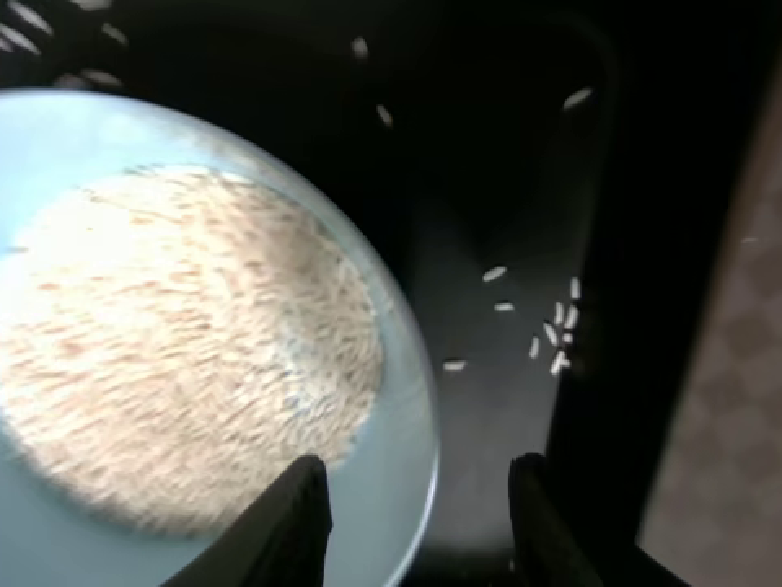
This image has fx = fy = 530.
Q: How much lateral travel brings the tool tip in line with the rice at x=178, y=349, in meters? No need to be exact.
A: left by 0.06 meters
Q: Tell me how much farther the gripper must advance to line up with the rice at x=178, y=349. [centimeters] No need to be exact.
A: 4 centimeters
